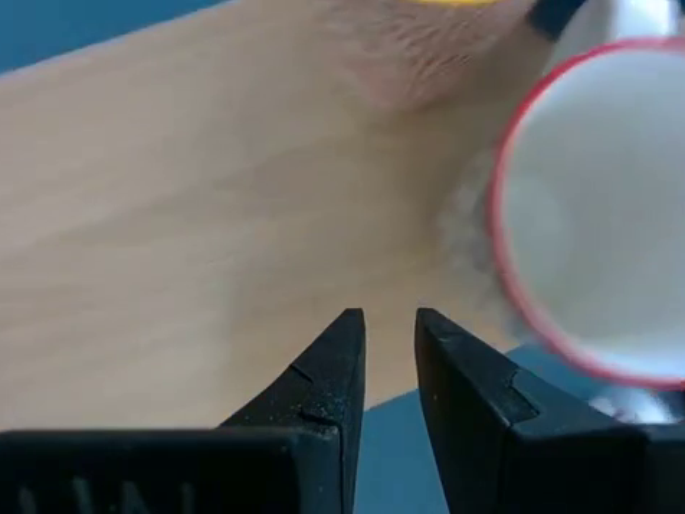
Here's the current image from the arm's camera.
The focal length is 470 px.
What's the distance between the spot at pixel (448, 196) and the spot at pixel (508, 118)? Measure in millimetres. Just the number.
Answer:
47
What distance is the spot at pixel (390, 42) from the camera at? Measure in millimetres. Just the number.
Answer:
216
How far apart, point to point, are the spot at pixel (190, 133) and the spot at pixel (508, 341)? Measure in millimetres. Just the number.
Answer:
172
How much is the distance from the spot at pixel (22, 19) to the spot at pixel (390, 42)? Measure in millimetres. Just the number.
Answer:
166
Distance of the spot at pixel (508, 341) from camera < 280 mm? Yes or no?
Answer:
Yes.
